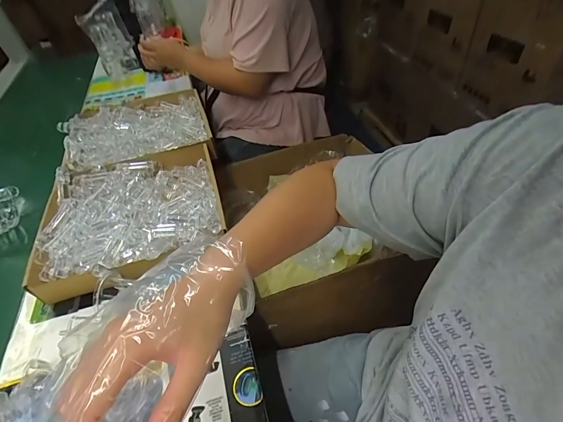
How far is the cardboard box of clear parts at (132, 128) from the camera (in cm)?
78.8
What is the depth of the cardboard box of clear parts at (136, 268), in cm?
58.3
